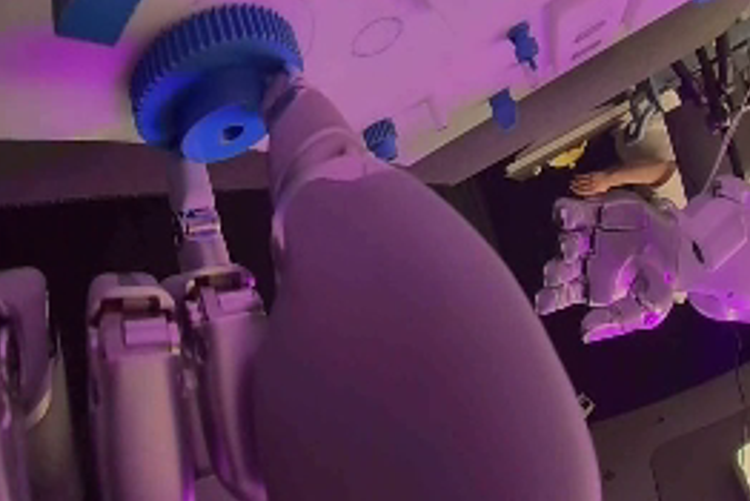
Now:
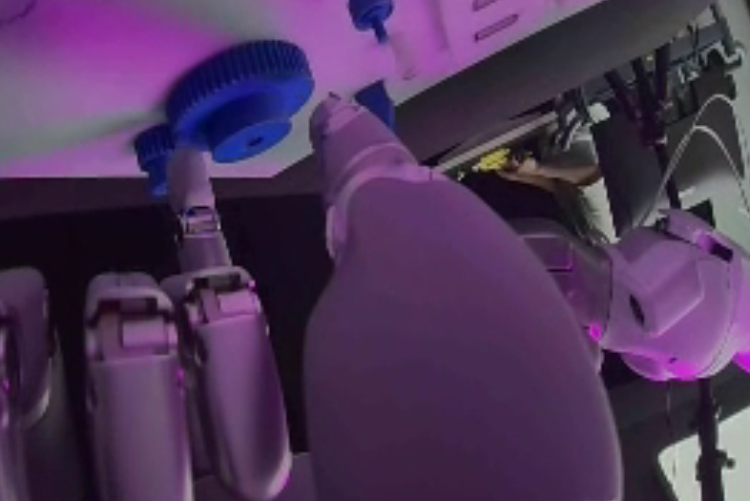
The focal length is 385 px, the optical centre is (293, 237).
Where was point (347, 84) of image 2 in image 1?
[488, 91]
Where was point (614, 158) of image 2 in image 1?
[685, 145]
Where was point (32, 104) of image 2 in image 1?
[338, 100]
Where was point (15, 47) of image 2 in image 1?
[359, 66]
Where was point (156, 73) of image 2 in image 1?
[404, 85]
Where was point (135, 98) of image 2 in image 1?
[384, 101]
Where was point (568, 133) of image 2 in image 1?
[641, 122]
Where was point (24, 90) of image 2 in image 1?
[342, 91]
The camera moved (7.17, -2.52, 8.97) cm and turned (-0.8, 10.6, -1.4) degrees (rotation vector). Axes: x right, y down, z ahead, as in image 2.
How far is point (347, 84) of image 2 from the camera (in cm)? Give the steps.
In image 1: (488, 91)
Lens distortion: too large to triangulate
Depth ≈ 19.9 cm
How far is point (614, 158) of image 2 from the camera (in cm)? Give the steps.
In image 1: (685, 145)
Lens distortion: too large to triangulate
Depth ≈ 102.6 cm
